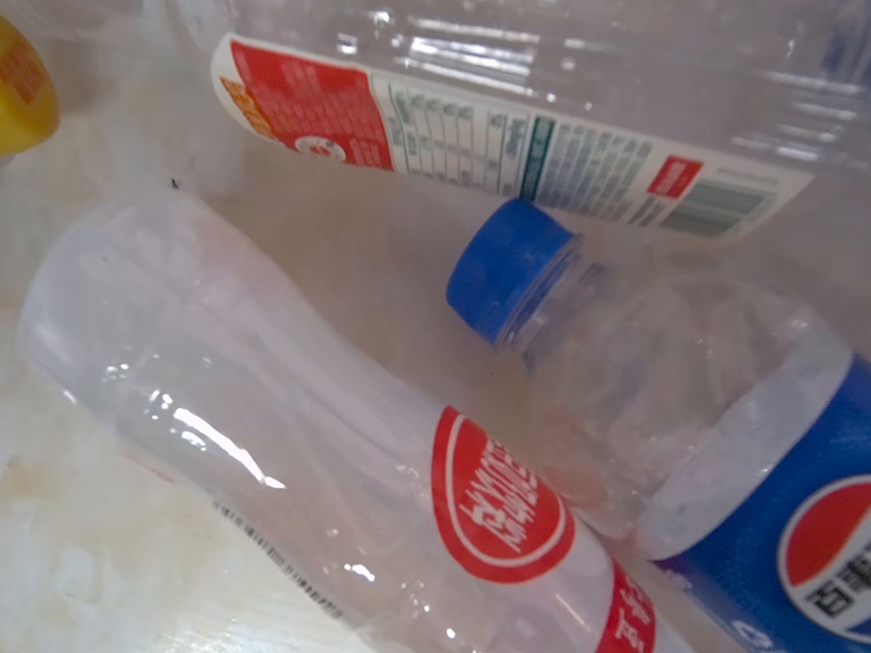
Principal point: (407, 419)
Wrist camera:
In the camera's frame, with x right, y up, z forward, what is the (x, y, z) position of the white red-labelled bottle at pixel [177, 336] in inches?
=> [-1.6, 0.5, 4.2]
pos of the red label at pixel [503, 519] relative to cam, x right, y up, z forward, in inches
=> [0.9, -0.8, 4.2]
